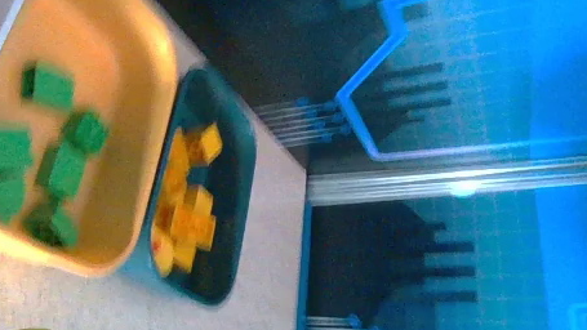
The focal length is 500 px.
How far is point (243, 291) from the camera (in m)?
0.711
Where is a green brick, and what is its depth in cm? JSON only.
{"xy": [47, 84], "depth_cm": 40.2}
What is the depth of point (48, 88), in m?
0.404
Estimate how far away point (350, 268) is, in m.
0.937
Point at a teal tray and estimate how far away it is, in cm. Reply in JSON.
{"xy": [204, 102], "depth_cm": 59.2}
